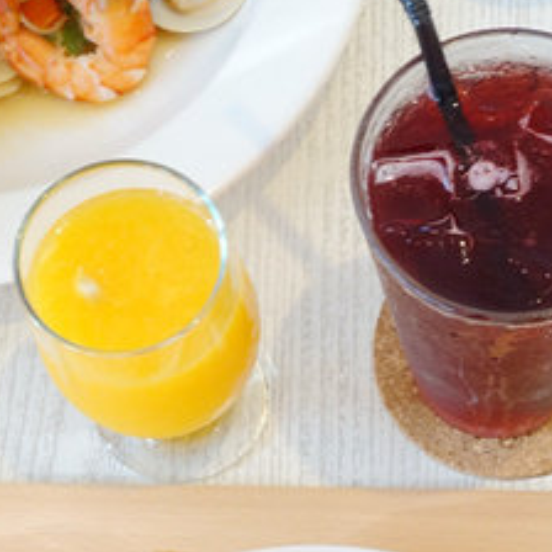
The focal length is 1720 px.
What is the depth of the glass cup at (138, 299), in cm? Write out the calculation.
Opposite edges: (138, 161), (140, 474)
True size ≈ 10.3 cm
Apparent size = √((140 - 138)² + (474 - 161)²) = 313 px
Depth = focal length × true size / apparent size = 1720 × 10.3 / 313 = 56.6 cm
